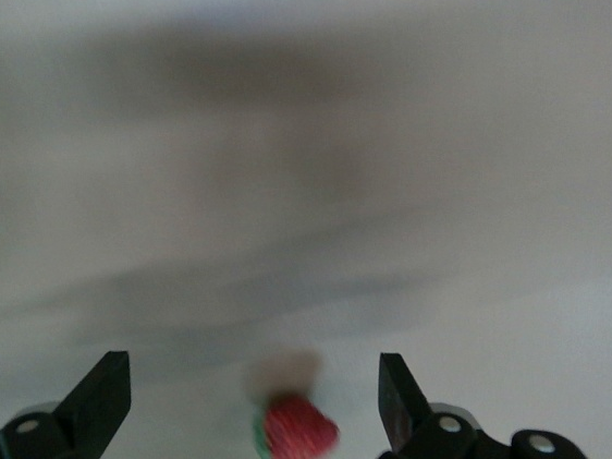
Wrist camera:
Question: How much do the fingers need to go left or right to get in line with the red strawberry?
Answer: Right by 18 mm.

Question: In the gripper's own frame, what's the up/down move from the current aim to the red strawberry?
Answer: Down by 43 mm.

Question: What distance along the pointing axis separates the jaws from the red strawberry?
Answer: 20 mm.

